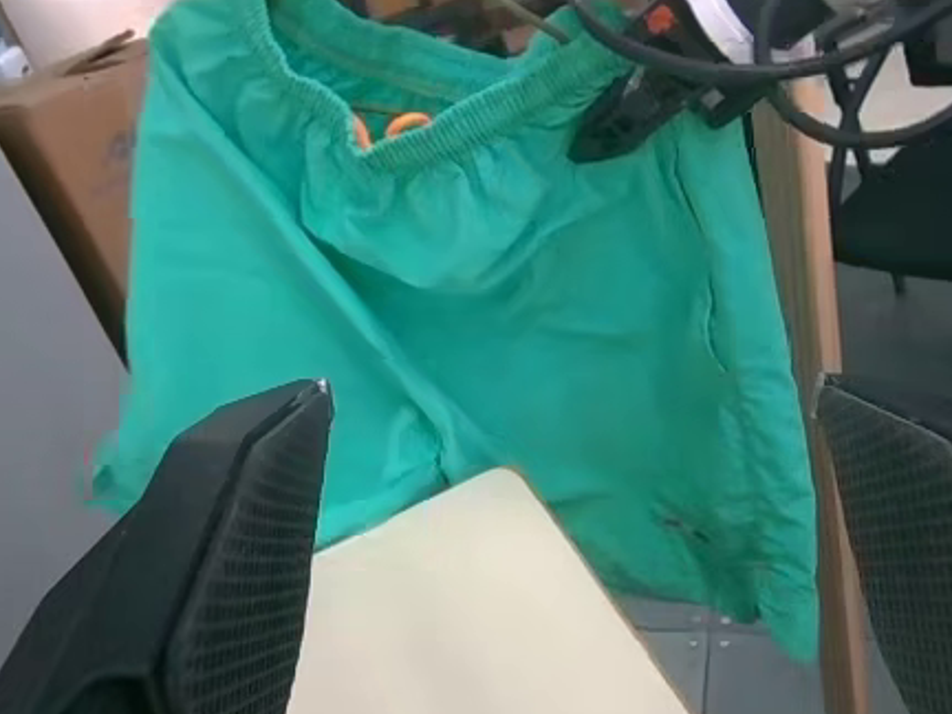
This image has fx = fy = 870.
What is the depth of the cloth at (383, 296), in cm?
43.2
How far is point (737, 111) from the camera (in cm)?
36.0
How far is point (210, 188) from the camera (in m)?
0.427
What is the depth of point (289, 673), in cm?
8.6
